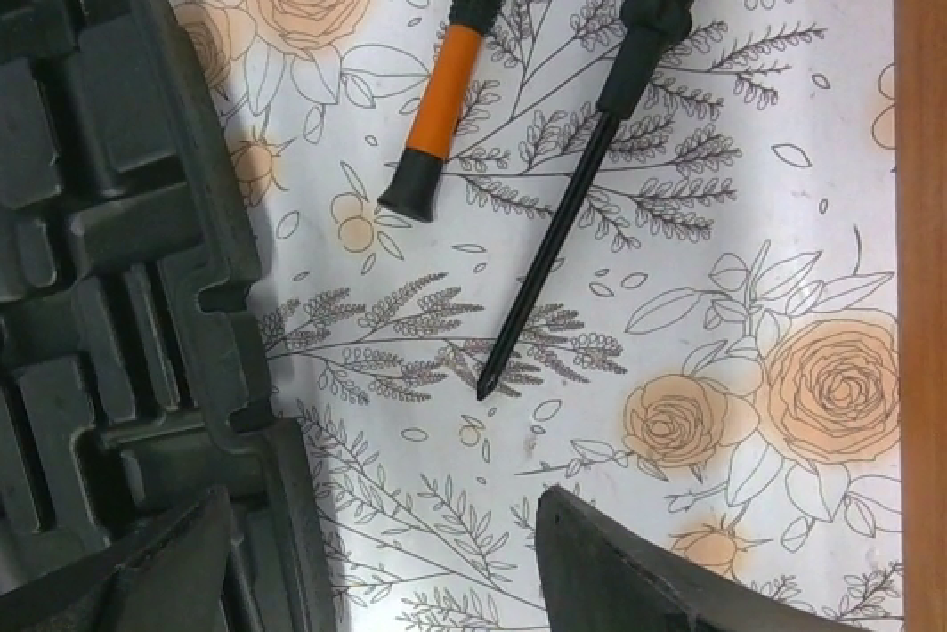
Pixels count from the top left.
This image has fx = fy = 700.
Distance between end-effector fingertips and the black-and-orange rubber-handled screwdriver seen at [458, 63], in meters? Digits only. 0.12
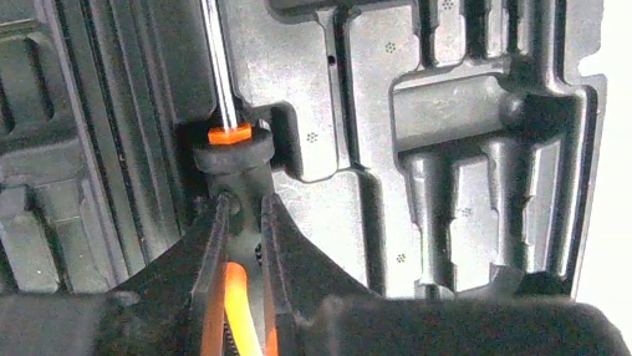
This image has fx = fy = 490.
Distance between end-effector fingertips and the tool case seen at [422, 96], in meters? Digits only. 0.07
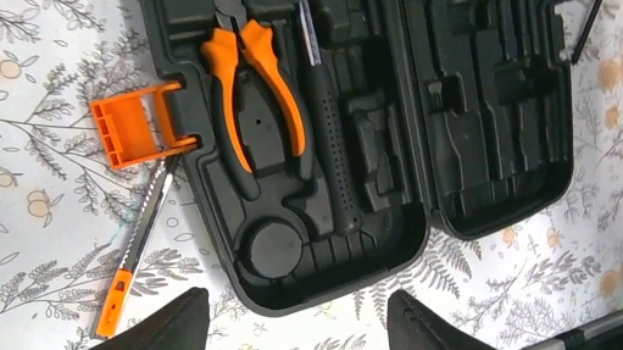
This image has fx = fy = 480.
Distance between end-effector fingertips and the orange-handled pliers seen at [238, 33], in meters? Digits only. 0.17
